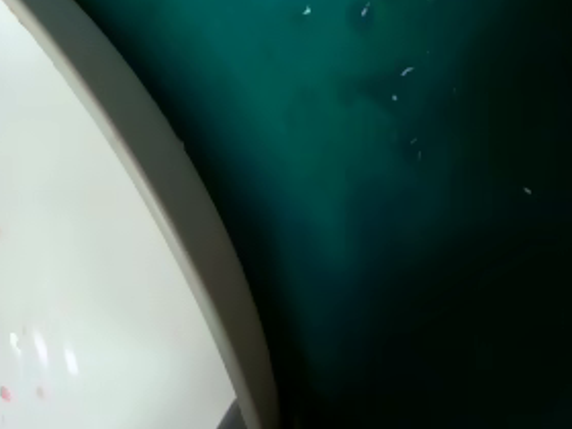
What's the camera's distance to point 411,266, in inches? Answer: Around 3.3 in
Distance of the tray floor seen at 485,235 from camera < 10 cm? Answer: Yep
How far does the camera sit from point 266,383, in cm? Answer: Around 8.8 cm
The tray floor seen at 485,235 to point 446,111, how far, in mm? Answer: Around 15 mm
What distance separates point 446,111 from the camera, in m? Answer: Around 0.076 m
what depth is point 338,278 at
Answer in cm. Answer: Around 8.8 cm
